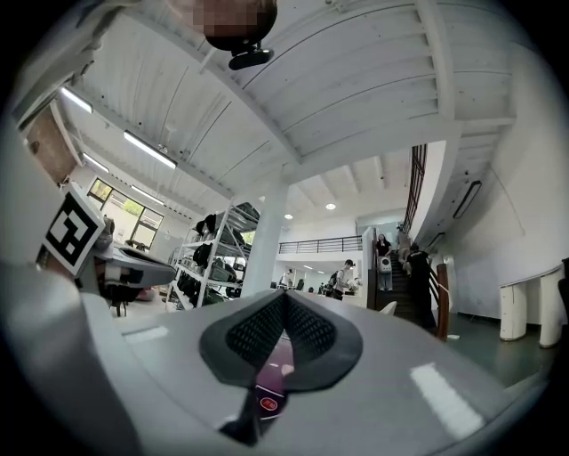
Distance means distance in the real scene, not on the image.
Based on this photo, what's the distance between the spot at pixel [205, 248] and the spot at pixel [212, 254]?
Approximately 105 millimeters.
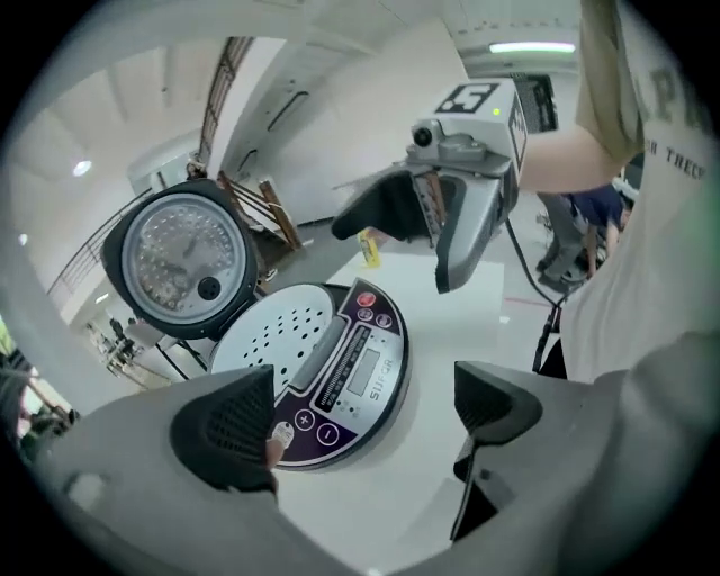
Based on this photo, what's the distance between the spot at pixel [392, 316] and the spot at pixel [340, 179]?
Approximately 3476 millimeters.
